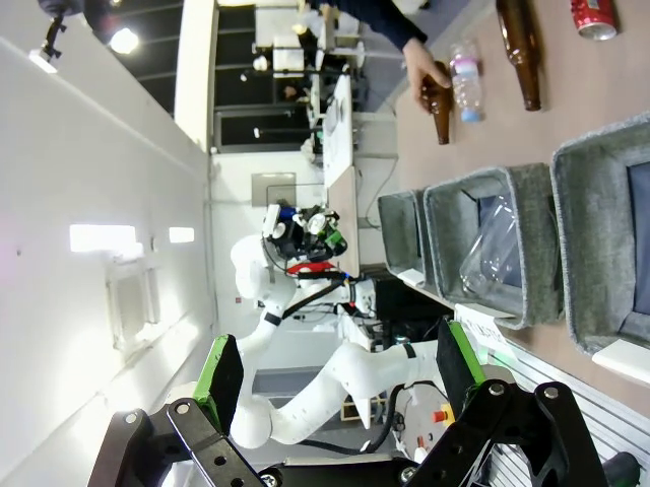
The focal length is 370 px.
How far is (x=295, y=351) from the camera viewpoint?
4.53 metres

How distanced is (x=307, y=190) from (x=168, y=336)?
2497mm

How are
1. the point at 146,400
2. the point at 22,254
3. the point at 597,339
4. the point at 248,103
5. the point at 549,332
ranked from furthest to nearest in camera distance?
the point at 248,103
the point at 146,400
the point at 22,254
the point at 549,332
the point at 597,339

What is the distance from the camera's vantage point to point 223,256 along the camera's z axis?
4813mm

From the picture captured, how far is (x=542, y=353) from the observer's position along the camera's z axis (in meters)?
0.46

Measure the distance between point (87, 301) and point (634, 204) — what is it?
2.67 m

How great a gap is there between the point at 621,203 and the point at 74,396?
252.7 cm

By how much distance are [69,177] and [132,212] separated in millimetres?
867

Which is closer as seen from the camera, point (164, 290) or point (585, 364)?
point (585, 364)

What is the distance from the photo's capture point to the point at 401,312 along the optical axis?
1753 millimetres

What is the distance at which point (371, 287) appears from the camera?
1.69 metres

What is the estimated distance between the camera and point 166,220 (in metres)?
3.60

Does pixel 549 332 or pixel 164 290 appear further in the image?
pixel 164 290

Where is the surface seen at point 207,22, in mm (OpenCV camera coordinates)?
(-1479, -3102, 4136)

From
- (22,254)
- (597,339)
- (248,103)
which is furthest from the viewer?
(248,103)

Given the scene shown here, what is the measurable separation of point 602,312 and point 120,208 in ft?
10.30

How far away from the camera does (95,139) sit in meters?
2.43

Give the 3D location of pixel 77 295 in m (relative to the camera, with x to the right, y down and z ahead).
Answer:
(-1.559, 0.268, 2.045)

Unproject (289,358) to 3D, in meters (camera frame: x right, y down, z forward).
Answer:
(-0.357, 1.316, 4.541)

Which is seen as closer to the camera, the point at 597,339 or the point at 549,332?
the point at 597,339

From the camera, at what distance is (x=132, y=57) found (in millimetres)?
4127

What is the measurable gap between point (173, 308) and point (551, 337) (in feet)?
11.73

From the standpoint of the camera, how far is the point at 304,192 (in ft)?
15.42
